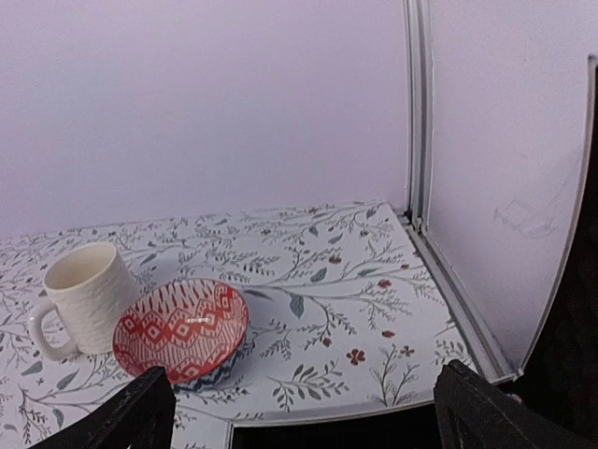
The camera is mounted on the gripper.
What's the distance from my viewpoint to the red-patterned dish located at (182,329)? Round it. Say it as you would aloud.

Twenty-eight centimetres.

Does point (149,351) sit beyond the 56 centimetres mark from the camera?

No.

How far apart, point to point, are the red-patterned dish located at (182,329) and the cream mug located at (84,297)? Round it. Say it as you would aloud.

Ten centimetres.

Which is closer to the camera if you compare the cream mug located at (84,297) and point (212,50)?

The cream mug located at (84,297).

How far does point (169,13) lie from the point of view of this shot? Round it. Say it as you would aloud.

Thirty-nine centimetres.

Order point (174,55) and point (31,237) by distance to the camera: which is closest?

Point (174,55).

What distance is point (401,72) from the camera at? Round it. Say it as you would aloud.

Forty-three centimetres.

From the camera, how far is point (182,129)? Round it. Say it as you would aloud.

Forty-seven centimetres.

